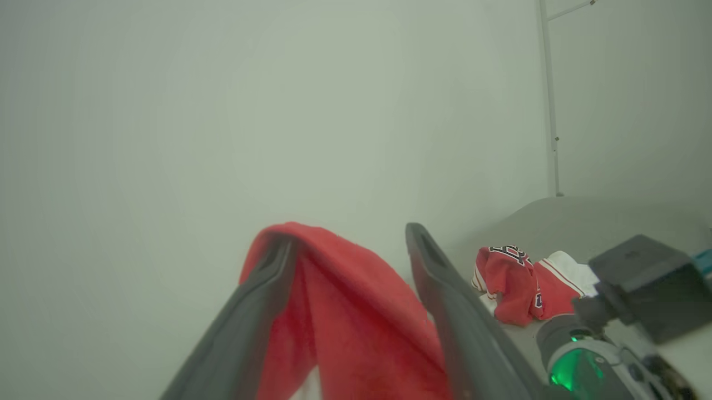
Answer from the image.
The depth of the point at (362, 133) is 0.785 metres.
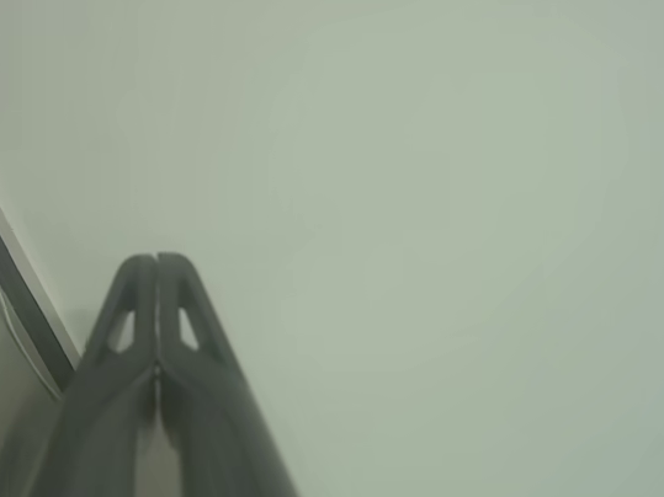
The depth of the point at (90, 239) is 0.839 metres.
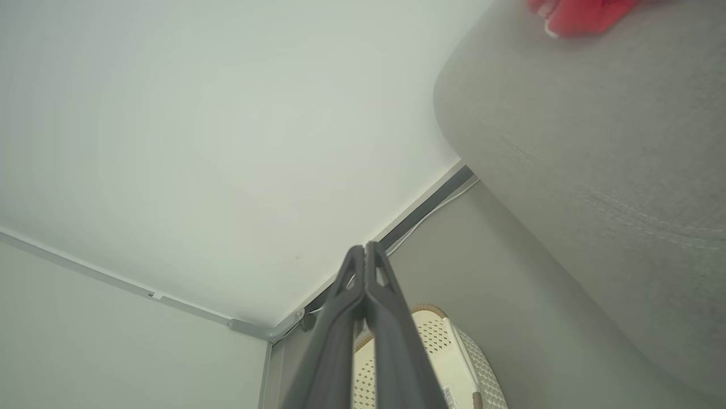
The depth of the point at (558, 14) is 0.233 metres.
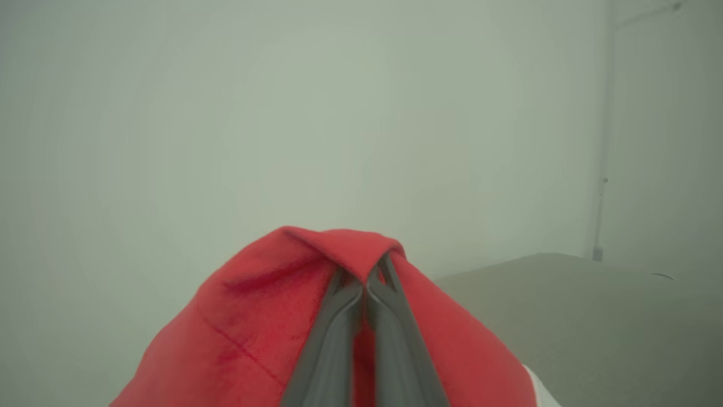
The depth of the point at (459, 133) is 0.934 metres.
